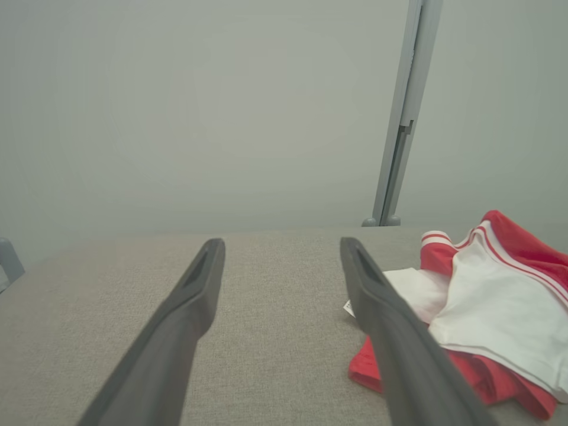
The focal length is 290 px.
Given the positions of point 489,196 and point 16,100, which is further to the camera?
point 489,196

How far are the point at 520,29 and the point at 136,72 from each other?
0.855m

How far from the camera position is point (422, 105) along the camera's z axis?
2.315 feet

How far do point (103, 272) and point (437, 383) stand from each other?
428 millimetres

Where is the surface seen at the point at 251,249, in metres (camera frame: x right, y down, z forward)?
(-0.047, 0.055, 0.428)

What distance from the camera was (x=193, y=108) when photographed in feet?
2.119

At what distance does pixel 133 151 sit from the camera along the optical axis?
2.183 ft

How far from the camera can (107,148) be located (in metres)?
0.656

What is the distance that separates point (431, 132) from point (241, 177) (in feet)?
1.611

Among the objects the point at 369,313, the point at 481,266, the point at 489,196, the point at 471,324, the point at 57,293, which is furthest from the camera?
the point at 489,196

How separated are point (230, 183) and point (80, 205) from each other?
1.200 ft

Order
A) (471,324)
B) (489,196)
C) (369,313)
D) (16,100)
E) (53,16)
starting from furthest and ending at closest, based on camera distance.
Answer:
(489,196)
(16,100)
(53,16)
(471,324)
(369,313)

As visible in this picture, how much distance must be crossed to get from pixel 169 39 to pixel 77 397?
24.32 inches

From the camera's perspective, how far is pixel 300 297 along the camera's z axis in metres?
0.324

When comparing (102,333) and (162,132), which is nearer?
(102,333)

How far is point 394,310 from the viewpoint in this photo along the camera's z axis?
0.071 m

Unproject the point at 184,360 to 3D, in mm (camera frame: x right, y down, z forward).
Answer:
(-25, 37, 71)

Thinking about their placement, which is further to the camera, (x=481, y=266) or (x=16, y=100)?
(x=16, y=100)

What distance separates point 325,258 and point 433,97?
1.787 feet

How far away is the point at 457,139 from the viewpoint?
2.458 ft

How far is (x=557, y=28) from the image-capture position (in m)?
0.651

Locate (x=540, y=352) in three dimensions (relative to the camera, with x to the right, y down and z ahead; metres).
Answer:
(0.200, 0.109, 0.212)

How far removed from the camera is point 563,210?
0.880 metres
